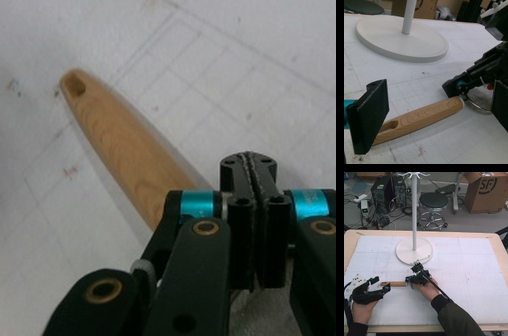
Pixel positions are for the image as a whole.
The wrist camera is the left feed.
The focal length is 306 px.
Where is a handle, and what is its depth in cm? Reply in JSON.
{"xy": [121, 149], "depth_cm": 11.7}
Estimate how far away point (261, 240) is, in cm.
7.6
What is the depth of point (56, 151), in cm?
16.3
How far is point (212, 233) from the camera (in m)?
0.066
